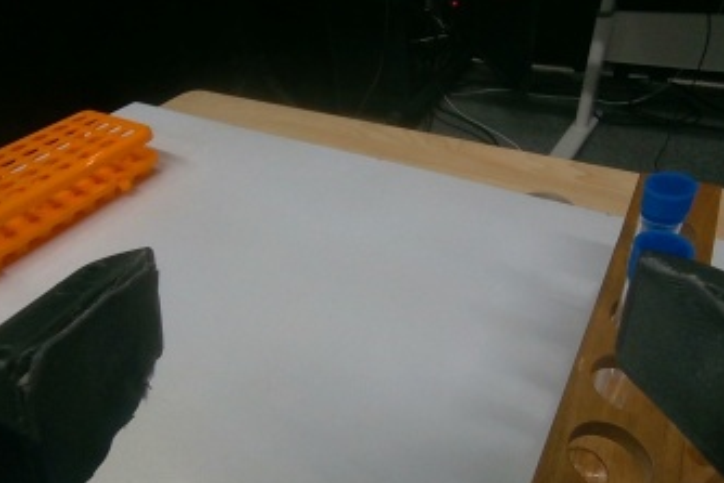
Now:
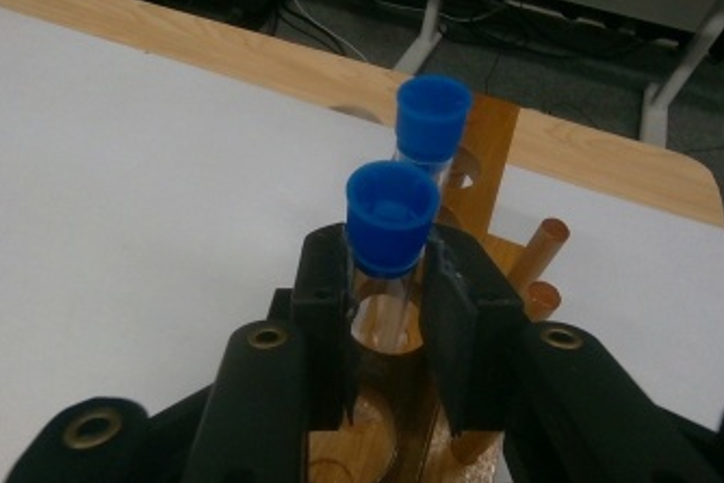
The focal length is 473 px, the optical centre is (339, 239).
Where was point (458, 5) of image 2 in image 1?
[614, 89]
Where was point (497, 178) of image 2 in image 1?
[710, 245]
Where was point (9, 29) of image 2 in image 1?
[283, 149]
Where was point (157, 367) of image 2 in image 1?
[430, 379]
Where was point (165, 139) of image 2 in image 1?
[406, 222]
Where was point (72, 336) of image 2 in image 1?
[368, 355]
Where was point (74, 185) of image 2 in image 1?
[348, 254]
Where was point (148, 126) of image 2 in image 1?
[391, 213]
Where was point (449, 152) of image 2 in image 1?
[682, 218]
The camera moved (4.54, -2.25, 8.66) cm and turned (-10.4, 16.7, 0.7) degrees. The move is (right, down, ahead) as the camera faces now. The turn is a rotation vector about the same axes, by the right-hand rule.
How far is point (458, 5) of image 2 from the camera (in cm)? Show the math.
Match in image 1: (614, 89)
Lens distortion: small
With the camera's turn undone = (614, 89) rotated by (10.4, -16.7, -0.7) degrees = (463, 9)
Shift in x = 463 - 458 = 5 px, too small to triangulate
Depth by eye: about 183.4 cm
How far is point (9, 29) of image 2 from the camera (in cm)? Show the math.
Match in image 1: (283, 149)
Lens distortion: small
With the camera's turn undone = (283, 149) rotated by (10.4, -16.7, -0.7) degrees = (124, 45)
Shift in x = 124 - 9 = 115 px
Pixels from centre = 124 - 339 = -215 px
Depth = (focal length * move right - pixels from centre * move ahead) / shift = (473 * 4.54 - (-215) * 8.66) / 115 = (2147.42 - (-1861.9)) / 115 = 4009.32 / 115 = 34.9 cm
